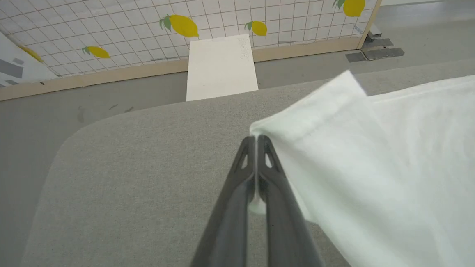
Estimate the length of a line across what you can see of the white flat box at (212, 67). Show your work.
Actual span ≈ 22.0 cm
Endpoints: (187, 71), (253, 61)
Span in the image = √((253 - 187)² + (71 - 61)²) = 67 px
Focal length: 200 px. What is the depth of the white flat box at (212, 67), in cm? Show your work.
Depth = focal length · actual span / span in the image = 200 · 22.0 / 67 = 65.7 cm
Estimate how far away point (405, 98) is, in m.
0.290
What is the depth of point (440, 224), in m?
0.202
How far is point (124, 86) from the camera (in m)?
0.877
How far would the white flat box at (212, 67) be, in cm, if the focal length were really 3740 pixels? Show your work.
Depth = focal length · actual span / span in the image = 3740 · 22.0 / 67 = 1228.1 cm
